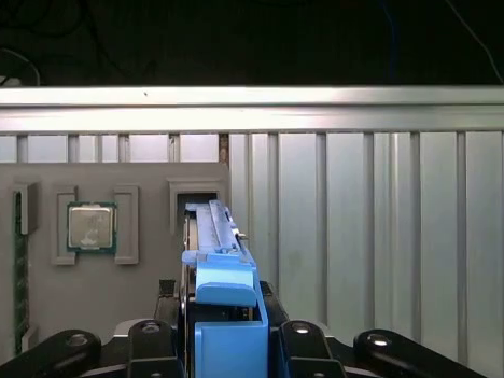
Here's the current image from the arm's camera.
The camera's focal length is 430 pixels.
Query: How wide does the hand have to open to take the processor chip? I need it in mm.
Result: 35 millimeters
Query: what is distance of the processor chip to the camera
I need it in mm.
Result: 318 millimeters
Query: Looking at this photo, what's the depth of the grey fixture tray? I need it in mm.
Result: 330 millimeters
